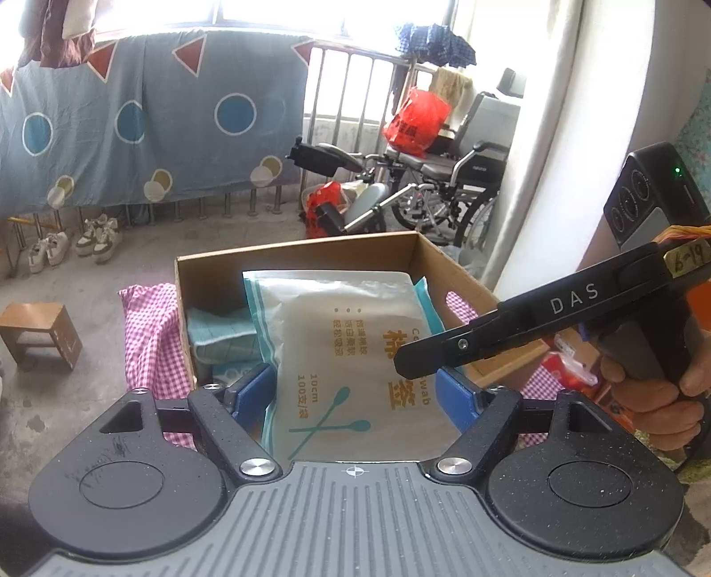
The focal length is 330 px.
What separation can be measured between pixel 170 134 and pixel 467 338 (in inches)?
63.07

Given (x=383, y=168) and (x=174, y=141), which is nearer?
(x=174, y=141)

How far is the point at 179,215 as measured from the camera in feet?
5.019

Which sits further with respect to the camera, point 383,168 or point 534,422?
point 383,168

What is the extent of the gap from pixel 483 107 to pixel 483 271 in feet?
2.935

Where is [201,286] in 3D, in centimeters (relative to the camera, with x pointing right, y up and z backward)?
(-18.6, 0.8, -37.1)

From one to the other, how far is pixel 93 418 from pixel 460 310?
0.928 metres

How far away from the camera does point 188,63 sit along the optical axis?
1.068m

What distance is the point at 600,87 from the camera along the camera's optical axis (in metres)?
0.654

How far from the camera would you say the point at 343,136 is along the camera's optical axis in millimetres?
1694

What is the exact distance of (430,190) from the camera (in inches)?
47.29

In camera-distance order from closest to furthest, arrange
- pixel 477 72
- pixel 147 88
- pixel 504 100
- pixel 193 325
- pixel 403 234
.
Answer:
pixel 193 325
pixel 403 234
pixel 147 88
pixel 504 100
pixel 477 72

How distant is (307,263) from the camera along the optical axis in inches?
17.07

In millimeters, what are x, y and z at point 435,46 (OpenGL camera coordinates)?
(334, 1053, -1114)

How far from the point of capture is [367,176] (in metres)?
1.470

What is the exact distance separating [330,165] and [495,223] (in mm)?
681

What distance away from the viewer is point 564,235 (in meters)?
0.918

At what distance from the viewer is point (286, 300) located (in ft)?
0.448

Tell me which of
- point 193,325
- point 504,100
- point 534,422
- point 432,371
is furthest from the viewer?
point 504,100

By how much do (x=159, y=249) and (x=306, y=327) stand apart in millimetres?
1483

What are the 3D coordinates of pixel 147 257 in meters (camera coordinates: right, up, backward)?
(-0.917, 0.154, -1.253)

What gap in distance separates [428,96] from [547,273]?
2.854 ft

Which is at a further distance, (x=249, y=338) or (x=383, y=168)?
(x=383, y=168)
